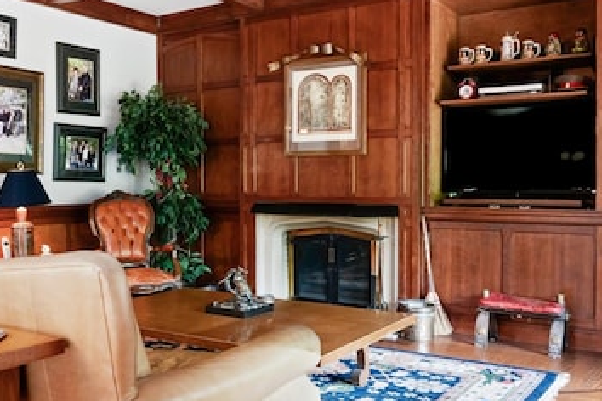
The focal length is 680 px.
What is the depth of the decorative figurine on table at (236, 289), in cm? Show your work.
Edge pixels: (206, 307), (274, 307)
Physical size ≈ 36.4 cm
Size in the image = 274 − 206 = 68 px
Distance = focal length × physical size / size in the image = 680 × 36.4 / 68 = 364.0 cm
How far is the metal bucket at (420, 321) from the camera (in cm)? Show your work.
Edge pixels: (417, 298), (417, 342)
Physical size ≈ 32.0 cm
Size in the image = 342 − 298 = 44 px
Distance = focal length × physical size / size in the image = 680 × 32.0 / 44 = 494.5 cm
